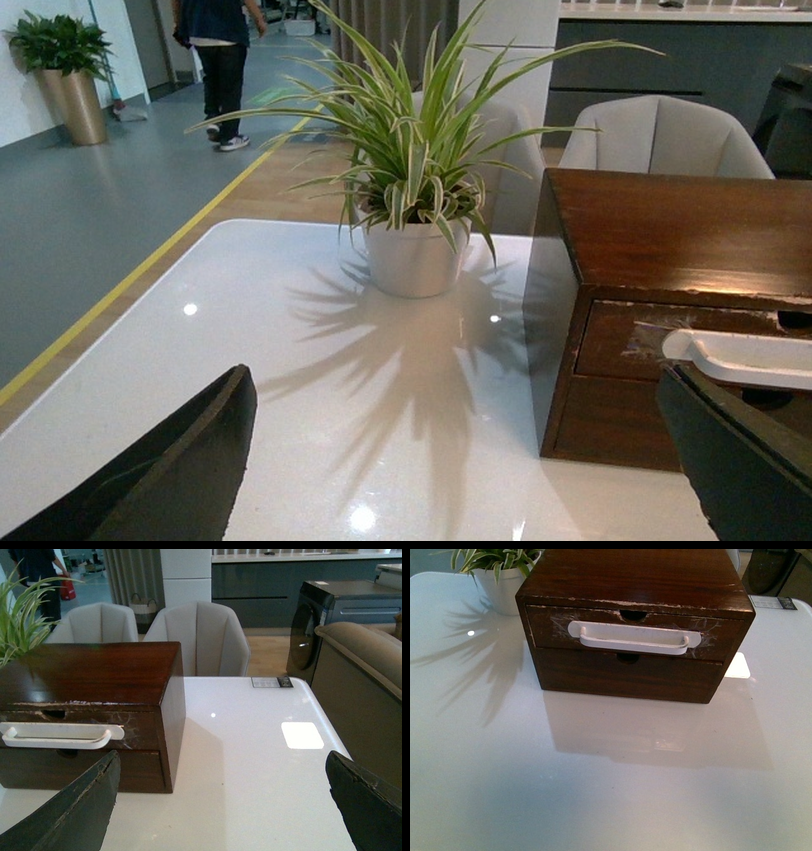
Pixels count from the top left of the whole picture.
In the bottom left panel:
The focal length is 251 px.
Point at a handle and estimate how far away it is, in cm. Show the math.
Position in the image: (59, 734)
Endpoints: (61, 749), (62, 723)
Span in pixels = sqrt((62 - 61)^2 + (749 - 723)^2) = 26 px
Real span ≈ 4.1 cm
Distance from the camera = focal length * real span / span in pixels = 251 * 4.1 / 26 = 39.6 cm
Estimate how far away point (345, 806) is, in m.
0.088
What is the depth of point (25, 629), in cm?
69.6
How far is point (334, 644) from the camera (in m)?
1.513
